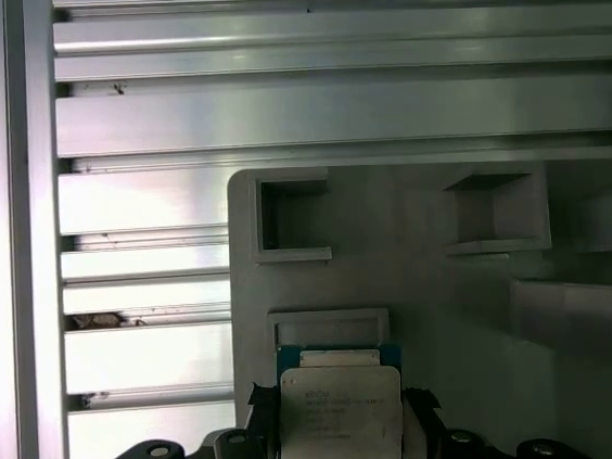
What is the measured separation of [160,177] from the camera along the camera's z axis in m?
0.222

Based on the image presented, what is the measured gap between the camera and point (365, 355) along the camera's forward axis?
154mm

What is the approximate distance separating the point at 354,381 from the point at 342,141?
12.6 cm

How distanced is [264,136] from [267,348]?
4.24 inches

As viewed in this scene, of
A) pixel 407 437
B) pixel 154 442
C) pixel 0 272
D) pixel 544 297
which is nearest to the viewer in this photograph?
pixel 154 442

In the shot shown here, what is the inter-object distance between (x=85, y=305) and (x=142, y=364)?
4.2cm

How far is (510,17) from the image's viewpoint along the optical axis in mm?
233

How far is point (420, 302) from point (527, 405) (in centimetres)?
7.6

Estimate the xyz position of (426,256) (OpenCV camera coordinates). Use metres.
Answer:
(0.061, 0.014, 0.215)

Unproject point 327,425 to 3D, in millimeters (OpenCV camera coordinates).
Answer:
(7, 69, 148)

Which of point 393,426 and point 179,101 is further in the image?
point 179,101

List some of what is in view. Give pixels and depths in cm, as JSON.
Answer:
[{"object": "cpu", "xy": [341, 419], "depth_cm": 14.8}]

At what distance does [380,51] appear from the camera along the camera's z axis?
23.1cm

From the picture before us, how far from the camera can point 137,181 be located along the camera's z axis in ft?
0.729

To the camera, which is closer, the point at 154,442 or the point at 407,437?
the point at 154,442

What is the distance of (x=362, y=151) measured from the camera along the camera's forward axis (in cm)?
22.7

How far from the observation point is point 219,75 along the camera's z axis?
0.228 meters

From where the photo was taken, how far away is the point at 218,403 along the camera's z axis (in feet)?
0.699
